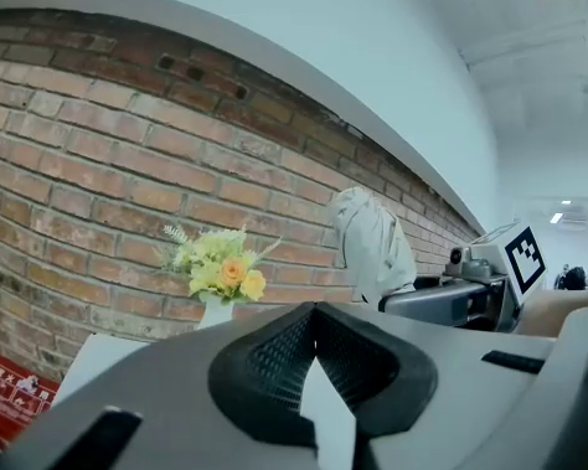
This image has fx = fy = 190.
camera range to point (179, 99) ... 31.3 centimetres.
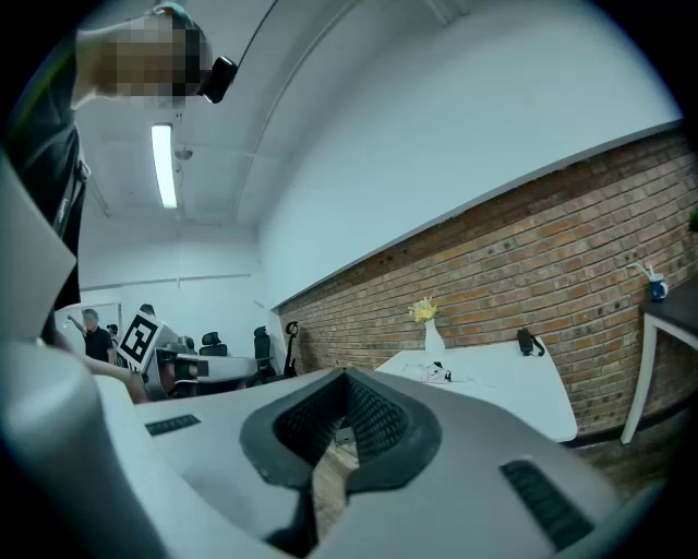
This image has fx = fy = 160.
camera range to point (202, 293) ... 202.2 centimetres.
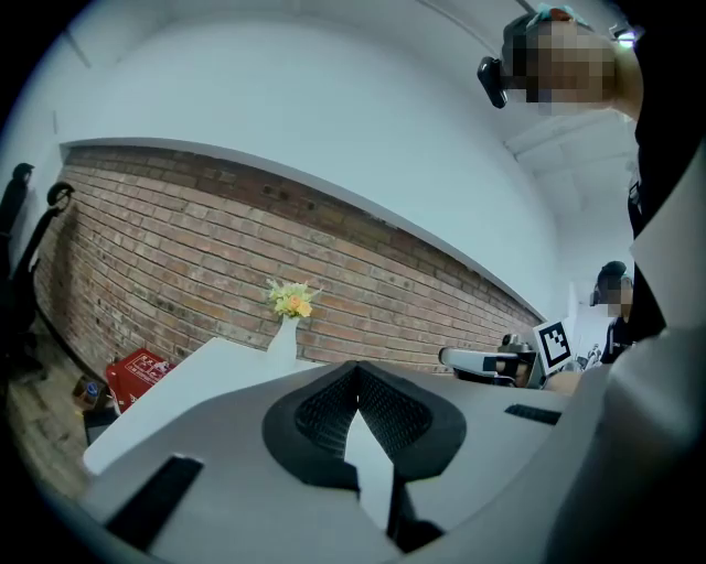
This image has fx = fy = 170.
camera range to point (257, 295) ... 58.6 centimetres.
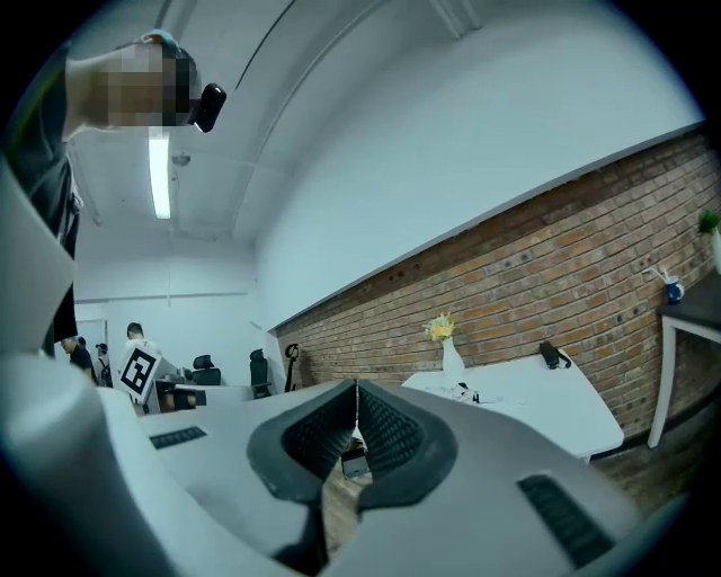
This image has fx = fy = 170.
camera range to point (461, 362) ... 71.6 centimetres.
